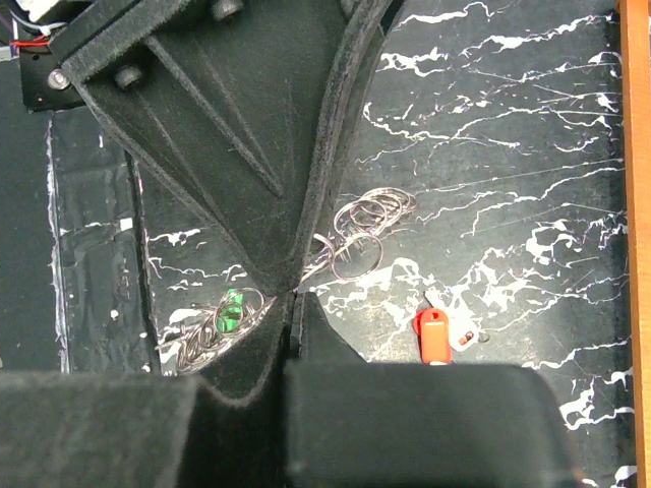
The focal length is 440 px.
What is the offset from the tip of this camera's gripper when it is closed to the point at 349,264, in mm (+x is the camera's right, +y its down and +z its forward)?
(29, -2, 211)

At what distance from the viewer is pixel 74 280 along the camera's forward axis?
1.162 feet

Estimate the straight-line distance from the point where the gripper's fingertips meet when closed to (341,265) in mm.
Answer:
212

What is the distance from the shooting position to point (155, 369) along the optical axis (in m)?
0.342

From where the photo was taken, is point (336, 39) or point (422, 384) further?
point (336, 39)

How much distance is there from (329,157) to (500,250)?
0.963 feet

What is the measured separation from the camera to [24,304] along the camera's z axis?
1.144ft

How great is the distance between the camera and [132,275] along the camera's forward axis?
35.6cm

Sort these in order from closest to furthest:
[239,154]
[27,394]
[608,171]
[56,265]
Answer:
[27,394] < [239,154] < [56,265] < [608,171]

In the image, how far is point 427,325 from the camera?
342 mm

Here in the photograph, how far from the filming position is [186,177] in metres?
0.117

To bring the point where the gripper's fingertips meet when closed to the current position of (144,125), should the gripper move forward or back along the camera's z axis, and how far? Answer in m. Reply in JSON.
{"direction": "back", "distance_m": 0.041}

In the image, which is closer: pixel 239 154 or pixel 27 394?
pixel 27 394

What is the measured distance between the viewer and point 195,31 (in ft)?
0.321

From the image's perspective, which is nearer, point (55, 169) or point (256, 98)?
point (256, 98)

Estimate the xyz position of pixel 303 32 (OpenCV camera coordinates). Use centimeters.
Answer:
(-0.5, -4.7, 9.9)

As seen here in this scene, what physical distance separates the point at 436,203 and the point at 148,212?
241 millimetres

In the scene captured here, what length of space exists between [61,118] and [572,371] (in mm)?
477

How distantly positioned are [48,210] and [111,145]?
76 millimetres

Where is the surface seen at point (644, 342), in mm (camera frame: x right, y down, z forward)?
(238, 74, 329)

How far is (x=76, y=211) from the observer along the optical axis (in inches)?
14.40

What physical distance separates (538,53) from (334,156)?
378 mm

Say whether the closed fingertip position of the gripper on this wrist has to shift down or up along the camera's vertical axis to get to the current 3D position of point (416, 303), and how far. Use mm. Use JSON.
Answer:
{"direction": "down", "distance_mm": 29}

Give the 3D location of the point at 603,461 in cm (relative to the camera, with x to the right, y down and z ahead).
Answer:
(21.1, 16.5, 33.3)

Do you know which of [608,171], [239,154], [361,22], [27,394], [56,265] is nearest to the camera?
[27,394]

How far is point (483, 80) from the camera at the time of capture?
0.394m

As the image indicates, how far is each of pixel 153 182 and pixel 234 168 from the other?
0.936ft
